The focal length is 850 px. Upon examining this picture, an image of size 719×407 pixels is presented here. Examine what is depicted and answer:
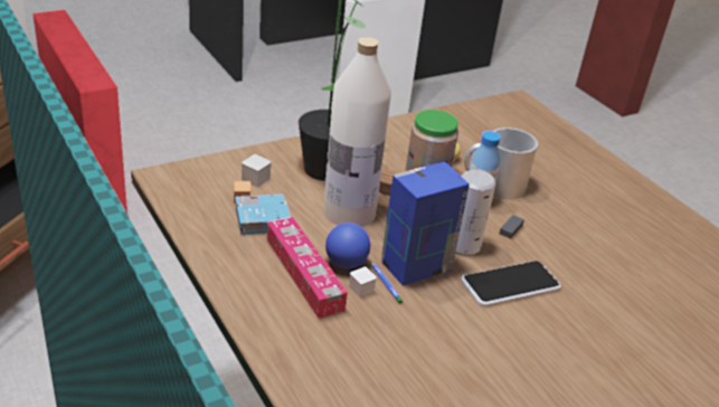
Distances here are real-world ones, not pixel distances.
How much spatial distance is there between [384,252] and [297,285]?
0.485 ft

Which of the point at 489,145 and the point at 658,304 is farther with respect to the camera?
the point at 489,145

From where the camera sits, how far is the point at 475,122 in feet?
5.675

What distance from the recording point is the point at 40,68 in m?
1.032

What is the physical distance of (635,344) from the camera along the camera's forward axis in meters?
1.233

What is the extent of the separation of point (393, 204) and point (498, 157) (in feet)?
0.854

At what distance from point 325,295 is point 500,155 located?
448 mm

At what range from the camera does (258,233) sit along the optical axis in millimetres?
1357

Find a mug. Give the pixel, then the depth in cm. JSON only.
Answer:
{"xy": [511, 162], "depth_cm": 146.5}

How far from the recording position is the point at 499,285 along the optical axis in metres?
1.299

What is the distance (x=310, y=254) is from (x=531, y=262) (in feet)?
1.170

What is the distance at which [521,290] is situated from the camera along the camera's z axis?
129.6 centimetres

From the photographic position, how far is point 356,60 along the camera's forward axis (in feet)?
4.143

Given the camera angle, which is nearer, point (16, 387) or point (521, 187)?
point (521, 187)

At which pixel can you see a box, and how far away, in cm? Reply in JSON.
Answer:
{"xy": [259, 213], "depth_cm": 136.3}

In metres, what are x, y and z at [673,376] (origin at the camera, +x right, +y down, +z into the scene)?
(0.434, 0.239, 1.188)

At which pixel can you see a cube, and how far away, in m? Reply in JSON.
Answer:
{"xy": [256, 170], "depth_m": 1.447}

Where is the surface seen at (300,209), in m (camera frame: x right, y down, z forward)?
(-0.100, 0.010, 1.425)

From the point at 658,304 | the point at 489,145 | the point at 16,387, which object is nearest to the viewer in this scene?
the point at 658,304

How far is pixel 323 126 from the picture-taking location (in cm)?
146.8
